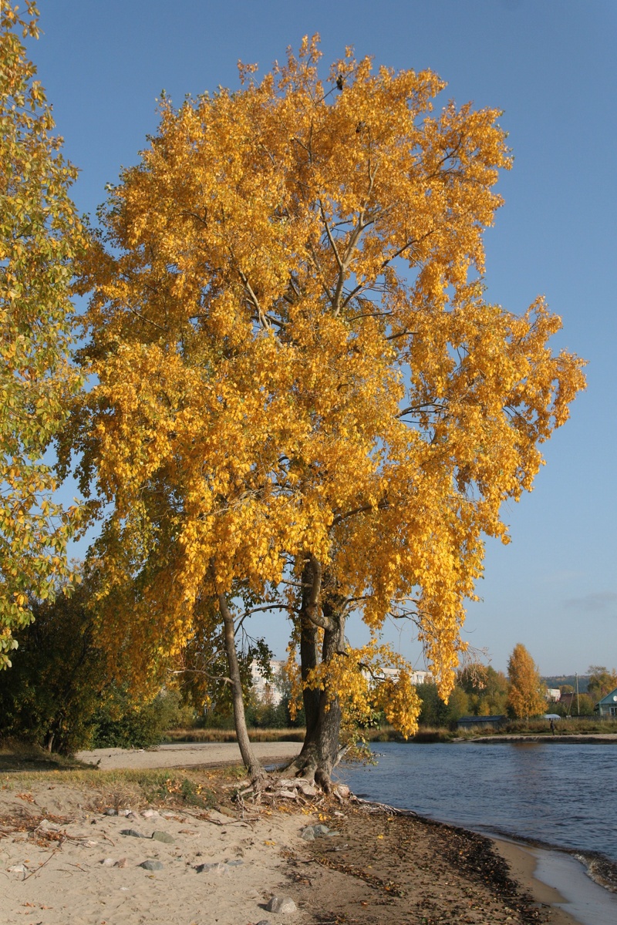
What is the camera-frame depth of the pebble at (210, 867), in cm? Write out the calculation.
Edges: (195, 868), (228, 868)
Physical span parallel to the image plane ~ 37.1 cm
Apparent span = 228 - 195 = 33 px
Focal length ~ 720 px
Depth = focal length * physical span / apparent span = 720 * 37.1 / 33 = 809.5 cm
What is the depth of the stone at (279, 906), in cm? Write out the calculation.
Edges: (266, 907), (297, 908)
Physical span parallel to the image plane ~ 30.3 cm
Apparent span = sqrt((297 - 266)**2 + (908 - 907)**2) = 31 px
Depth = focal length * physical span / apparent span = 720 * 30.3 / 31 = 703.7 cm
